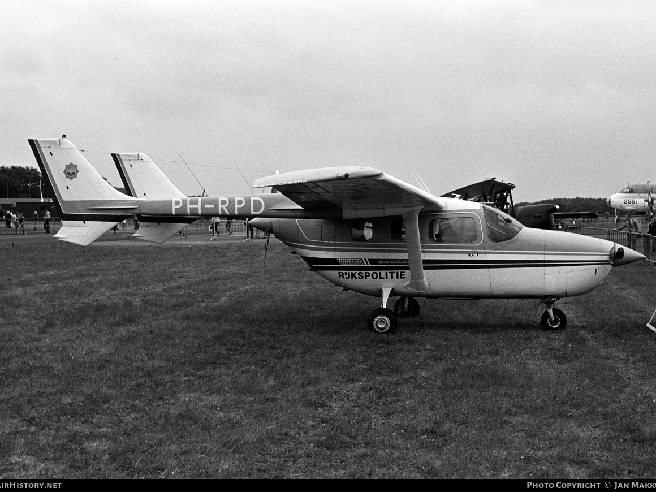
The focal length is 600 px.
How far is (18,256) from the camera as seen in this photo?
23573mm

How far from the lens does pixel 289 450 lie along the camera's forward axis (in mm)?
5326

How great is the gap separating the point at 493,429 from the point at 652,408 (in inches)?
73.3

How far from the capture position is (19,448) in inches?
208

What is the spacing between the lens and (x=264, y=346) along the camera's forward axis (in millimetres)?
9474

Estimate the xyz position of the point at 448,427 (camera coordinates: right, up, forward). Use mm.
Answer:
(1180, -1771, 5826)

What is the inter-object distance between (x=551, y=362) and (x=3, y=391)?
6.95 meters

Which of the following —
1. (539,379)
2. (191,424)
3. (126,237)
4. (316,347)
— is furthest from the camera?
(126,237)

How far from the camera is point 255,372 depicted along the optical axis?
7.93 meters

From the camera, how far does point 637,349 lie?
28.9ft

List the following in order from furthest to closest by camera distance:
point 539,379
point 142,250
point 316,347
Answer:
point 142,250 > point 316,347 > point 539,379

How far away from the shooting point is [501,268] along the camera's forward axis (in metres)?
10.4

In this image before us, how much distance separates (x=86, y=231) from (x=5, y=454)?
25.1 feet

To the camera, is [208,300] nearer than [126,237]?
Yes

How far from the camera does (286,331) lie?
34.9ft

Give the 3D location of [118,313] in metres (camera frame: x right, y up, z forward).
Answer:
(-4.22, -1.36, 12.04)

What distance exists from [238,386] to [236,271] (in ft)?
41.8

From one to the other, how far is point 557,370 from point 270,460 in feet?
14.6

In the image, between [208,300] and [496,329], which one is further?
[208,300]

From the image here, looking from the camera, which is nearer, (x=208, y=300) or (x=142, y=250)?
(x=208, y=300)

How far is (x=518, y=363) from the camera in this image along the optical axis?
26.8 ft

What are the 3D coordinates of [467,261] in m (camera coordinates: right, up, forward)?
(2.45, -0.27, 10.45)

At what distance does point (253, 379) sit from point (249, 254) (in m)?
18.7
